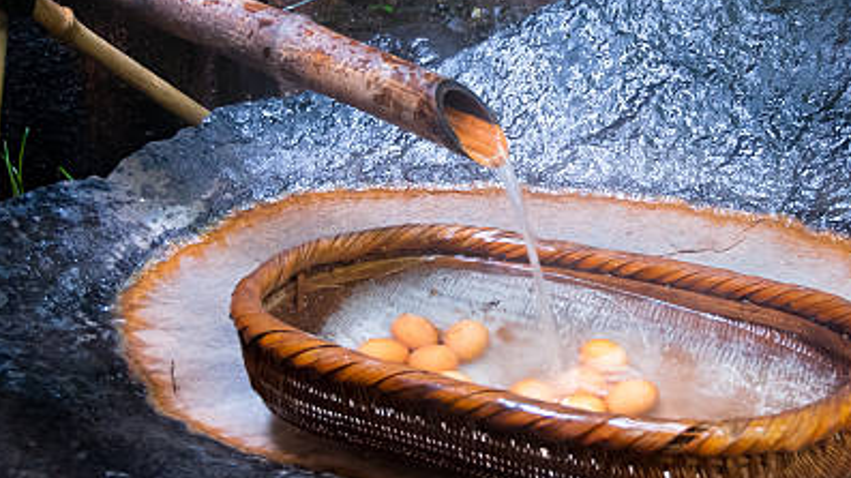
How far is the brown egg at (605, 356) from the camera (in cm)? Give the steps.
Endpoints: (578, 355), (626, 355)
Actual size ≈ 8.4 cm
Size in pixels = 626 − 578 = 48 px
Focal length ≈ 1180 px
Distance from the camera = focal length × actual size ÷ size in pixels = 1180 × 8.4 ÷ 48 = 206.5 cm
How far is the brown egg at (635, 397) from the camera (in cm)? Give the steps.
Endpoints: (605, 397), (658, 397)
Actual size ≈ 8.7 cm
Size in pixels = 658 − 605 = 53 px
Distance from the camera = focal length × actual size ÷ size in pixels = 1180 × 8.7 ÷ 53 = 193.7 cm
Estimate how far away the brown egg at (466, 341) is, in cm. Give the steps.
Endpoints: (454, 323), (482, 354)
Actual size ≈ 7.7 cm
Size in pixels = √((482 − 454)² + (354 − 323)²) = 42 px
Distance from the camera = focal length × actual size ÷ size in pixels = 1180 × 7.7 ÷ 42 = 216.3 cm
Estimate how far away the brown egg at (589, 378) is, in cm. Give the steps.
Endpoints: (564, 376), (608, 385)
Actual size ≈ 7.7 cm
Size in pixels = √((608 − 564)² + (385 − 376)²) = 45 px
Distance from the camera = focal length × actual size ÷ size in pixels = 1180 × 7.7 ÷ 45 = 201.9 cm
